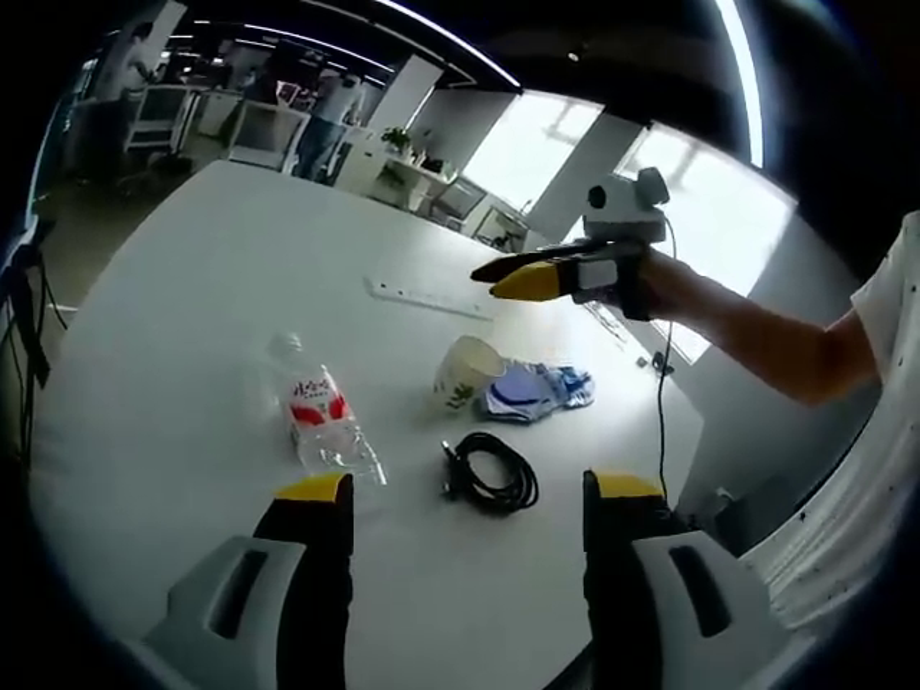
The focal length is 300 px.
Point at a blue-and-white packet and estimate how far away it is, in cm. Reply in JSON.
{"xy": [535, 390], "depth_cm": 50.6}
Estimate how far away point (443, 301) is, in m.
0.60
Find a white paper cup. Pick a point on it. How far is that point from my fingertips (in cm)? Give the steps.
Where the fingertips would meet: pixel (462, 458), depth: about 12.4 cm
White paper cup: pixel (465, 373), depth: about 32.9 cm
Forward = object depth - fingertip depth = 32.9 - 12.4 = 20.5 cm
Right of the fingertips: about -0.1 cm
Down from the fingertips: about -1.7 cm
Total distance = sqrt(forward^2 + right^2 + down^2) = sqrt(20.5^2 + (-0.1)^2 + (-1.7)^2) = 20.6 cm
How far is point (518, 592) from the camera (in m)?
0.21
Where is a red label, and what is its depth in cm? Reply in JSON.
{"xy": [319, 417], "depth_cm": 20.2}
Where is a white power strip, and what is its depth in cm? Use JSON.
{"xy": [429, 295], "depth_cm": 58.9}
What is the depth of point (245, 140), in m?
1.08
